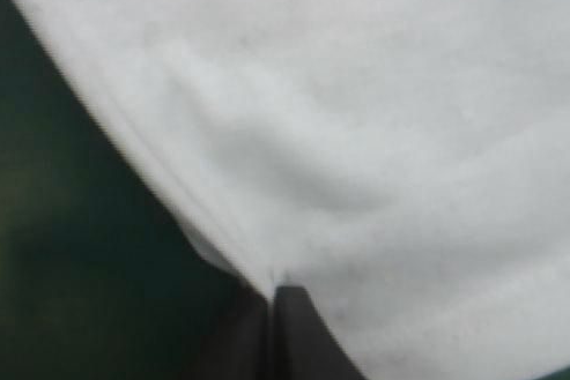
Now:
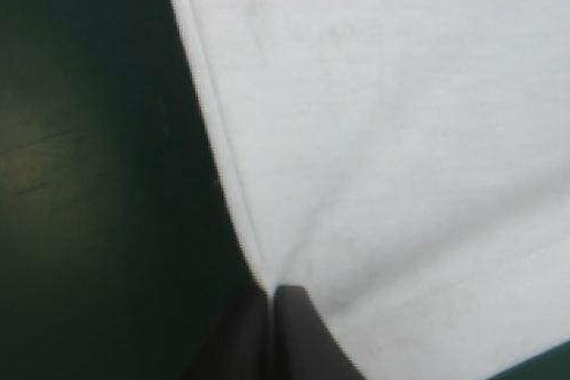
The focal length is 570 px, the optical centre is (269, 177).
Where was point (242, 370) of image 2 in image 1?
on the gripper
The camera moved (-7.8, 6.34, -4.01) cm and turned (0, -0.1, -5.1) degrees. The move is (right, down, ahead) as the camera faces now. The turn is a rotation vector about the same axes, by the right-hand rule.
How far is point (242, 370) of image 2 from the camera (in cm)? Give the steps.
Same point in image 1: it moves with the camera, so can't triangulate
Estimated depth ~ 8.4 cm
